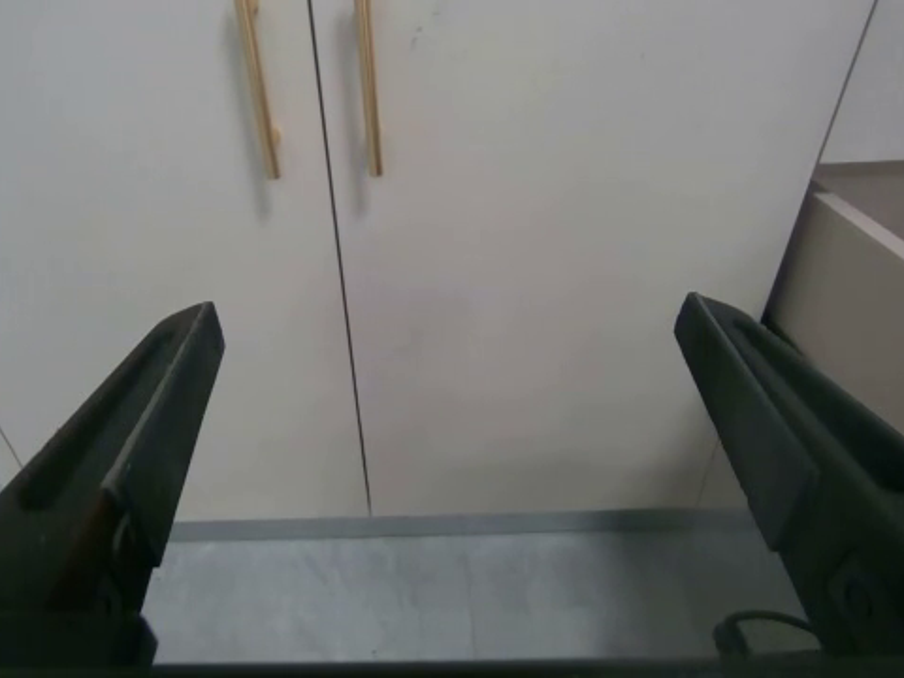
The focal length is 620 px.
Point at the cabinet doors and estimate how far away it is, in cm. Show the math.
Pixel: (560, 245)
Endpoints: (343, 257), (780, 257)
Apparent span = 780 - 343 = 437 px
True span ≈ 39.8 cm
Depth = focal length * true span / apparent span = 620 * 39.8 / 437 = 56.5 cm
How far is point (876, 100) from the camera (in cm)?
47.2
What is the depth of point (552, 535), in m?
0.876
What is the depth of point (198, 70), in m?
0.444
